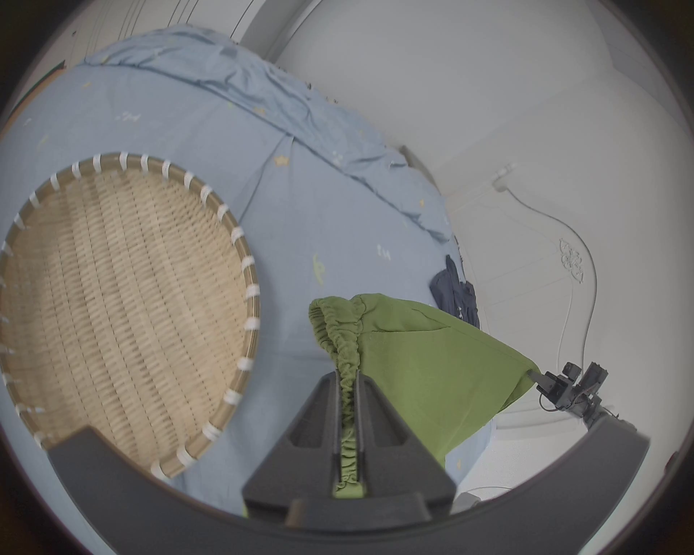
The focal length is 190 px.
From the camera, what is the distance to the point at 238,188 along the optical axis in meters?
0.247

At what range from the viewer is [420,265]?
0.569m

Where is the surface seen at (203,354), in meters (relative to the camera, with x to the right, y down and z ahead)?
(-0.136, 0.073, 0.143)

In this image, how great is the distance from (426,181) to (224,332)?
96.6cm

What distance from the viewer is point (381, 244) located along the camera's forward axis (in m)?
0.452

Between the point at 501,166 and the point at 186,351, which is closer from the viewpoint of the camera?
the point at 186,351

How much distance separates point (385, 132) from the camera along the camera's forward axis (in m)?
1.200

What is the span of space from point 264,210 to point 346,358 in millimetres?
263

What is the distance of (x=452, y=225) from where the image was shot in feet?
3.751

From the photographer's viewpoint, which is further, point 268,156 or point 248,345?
point 268,156

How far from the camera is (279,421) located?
0.176 meters

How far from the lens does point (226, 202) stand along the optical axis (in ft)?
0.745

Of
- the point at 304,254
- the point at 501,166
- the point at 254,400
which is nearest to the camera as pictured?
the point at 254,400

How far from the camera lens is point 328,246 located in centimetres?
33.0

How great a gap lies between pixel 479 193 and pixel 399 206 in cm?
85.9

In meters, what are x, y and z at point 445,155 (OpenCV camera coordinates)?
(0.855, -1.065, 1.346)

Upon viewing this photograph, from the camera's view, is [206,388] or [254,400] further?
[254,400]

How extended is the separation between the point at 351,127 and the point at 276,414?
2.402ft

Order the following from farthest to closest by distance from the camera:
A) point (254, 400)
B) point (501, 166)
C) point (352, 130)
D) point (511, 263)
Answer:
point (501, 166), point (511, 263), point (352, 130), point (254, 400)

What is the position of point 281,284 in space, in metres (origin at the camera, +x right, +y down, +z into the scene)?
(-0.089, 0.010, 0.245)

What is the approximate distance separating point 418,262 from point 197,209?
1.829 ft

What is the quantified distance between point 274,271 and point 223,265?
0.275ft

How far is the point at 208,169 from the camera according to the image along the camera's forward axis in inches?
8.68
